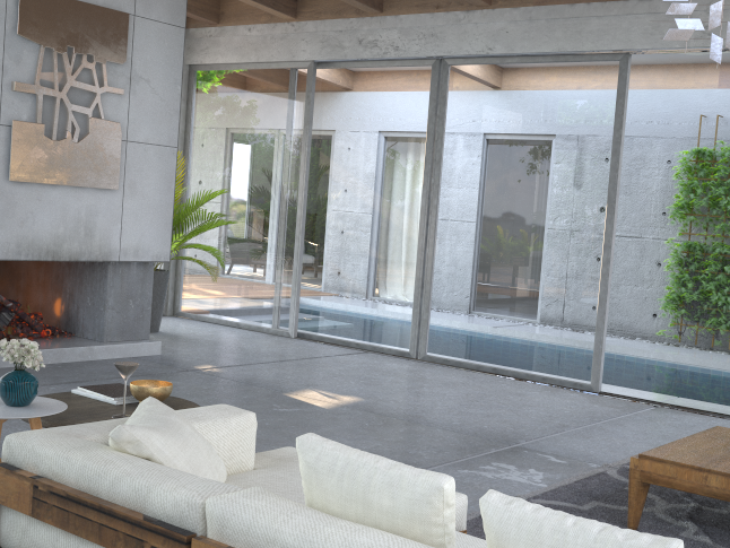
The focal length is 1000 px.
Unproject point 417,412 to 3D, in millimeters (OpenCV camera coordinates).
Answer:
(353, 931, 6699)

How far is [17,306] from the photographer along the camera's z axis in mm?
8064

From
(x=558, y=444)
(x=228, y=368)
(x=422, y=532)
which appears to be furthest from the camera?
(x=228, y=368)

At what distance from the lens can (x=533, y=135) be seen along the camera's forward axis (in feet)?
27.5

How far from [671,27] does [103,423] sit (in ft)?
18.5

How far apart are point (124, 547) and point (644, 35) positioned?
6.10 meters

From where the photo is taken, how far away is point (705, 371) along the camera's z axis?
10232 mm

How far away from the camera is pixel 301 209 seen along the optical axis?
995 cm

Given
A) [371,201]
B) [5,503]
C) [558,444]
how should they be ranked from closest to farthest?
[5,503] → [558,444] → [371,201]

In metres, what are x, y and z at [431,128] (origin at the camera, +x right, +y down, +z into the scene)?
(0.60, -1.32, 9.06)

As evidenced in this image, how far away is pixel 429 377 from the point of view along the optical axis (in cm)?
818

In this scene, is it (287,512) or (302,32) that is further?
(302,32)

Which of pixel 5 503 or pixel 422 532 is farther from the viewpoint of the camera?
pixel 5 503

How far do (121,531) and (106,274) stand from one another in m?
5.43

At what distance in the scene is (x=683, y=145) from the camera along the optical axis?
11.8 meters

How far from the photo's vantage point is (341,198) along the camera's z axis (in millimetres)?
9743

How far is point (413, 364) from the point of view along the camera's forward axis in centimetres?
885

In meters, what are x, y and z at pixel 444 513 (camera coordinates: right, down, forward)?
(0.20, 0.60, 2.50)

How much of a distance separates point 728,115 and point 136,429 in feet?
32.5

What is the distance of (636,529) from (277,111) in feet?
22.2

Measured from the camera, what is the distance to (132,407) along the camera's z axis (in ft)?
13.7

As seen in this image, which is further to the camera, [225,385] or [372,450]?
[225,385]

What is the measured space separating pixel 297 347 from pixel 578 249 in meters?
2.83
